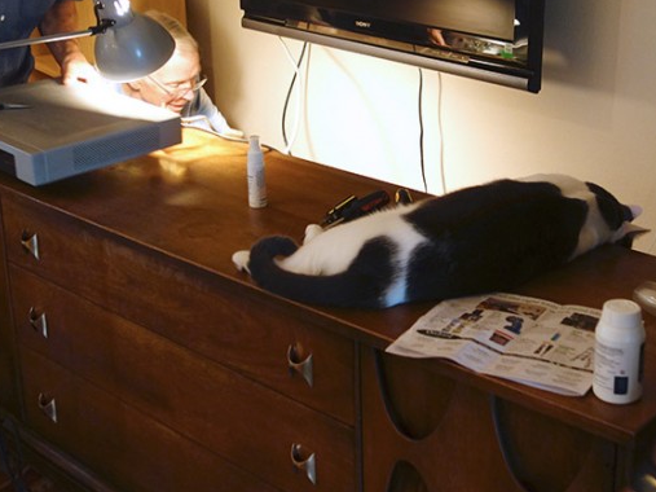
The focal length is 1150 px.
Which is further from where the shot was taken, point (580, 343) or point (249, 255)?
point (249, 255)

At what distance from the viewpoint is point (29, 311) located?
2.28 metres

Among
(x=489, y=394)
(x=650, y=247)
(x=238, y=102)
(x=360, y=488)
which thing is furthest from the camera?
(x=238, y=102)

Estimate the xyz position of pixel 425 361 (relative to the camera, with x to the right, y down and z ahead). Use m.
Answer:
(0.12, 0.15, 1.44)

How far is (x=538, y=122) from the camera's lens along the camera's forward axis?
97.3 inches

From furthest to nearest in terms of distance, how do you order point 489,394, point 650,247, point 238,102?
1. point 238,102
2. point 650,247
3. point 489,394

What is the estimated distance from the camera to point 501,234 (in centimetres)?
157

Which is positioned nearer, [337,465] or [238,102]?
[337,465]

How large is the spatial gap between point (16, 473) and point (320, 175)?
0.97 metres

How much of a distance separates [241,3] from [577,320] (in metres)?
1.63

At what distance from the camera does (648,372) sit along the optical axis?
137 cm

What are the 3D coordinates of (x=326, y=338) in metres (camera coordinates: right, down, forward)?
(0.00, 0.13, 1.61)

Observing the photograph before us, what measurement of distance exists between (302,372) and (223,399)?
0.23 metres

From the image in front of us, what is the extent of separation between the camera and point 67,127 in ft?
7.14

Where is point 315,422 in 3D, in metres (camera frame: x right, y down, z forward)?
(-0.02, 0.26, 1.69)

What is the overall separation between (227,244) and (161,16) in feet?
4.56

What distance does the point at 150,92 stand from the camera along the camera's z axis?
2.91m

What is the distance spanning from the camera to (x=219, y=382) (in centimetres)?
185

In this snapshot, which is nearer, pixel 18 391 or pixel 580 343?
pixel 580 343

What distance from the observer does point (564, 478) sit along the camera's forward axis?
4.54 ft

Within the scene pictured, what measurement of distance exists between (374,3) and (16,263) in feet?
3.02

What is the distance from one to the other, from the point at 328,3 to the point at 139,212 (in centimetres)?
86

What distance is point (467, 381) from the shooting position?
4.57 feet
